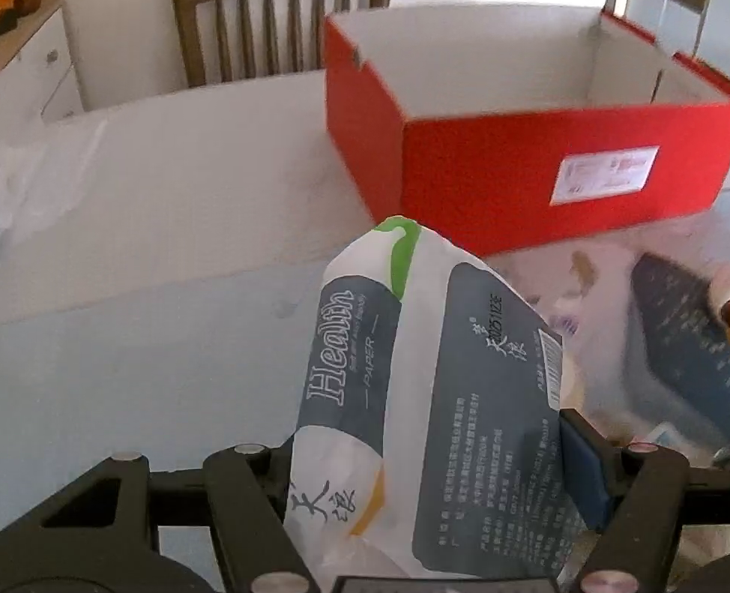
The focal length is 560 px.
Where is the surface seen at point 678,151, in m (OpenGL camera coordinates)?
(0.217, 0.103, -0.341)

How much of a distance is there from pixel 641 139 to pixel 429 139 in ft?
0.493

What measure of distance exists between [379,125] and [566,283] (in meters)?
0.156

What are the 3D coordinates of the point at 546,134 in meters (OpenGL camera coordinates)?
(0.102, 0.093, -0.300)

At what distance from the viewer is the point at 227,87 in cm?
57.0

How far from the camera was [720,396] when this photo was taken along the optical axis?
0.912 ft

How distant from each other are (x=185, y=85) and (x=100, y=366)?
1024mm

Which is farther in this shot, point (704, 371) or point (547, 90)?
point (547, 90)

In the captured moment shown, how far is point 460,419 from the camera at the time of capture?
0.129m

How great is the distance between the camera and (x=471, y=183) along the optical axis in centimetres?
31.4

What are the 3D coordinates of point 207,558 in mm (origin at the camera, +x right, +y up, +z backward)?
(-76, -119, -232)

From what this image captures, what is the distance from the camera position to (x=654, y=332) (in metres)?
0.316

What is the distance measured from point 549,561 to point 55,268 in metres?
0.385

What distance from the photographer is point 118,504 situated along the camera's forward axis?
0.266 feet

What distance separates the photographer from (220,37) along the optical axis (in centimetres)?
107.4

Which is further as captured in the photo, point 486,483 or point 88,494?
point 486,483

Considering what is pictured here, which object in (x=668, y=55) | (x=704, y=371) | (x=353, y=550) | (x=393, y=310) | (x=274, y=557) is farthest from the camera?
(x=668, y=55)

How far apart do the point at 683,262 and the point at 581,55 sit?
0.260 metres

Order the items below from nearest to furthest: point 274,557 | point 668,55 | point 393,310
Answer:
point 274,557, point 393,310, point 668,55

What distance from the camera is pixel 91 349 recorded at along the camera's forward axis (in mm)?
322

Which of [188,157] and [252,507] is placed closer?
[252,507]

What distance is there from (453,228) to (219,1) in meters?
0.951

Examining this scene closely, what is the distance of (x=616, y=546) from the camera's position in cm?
6.5
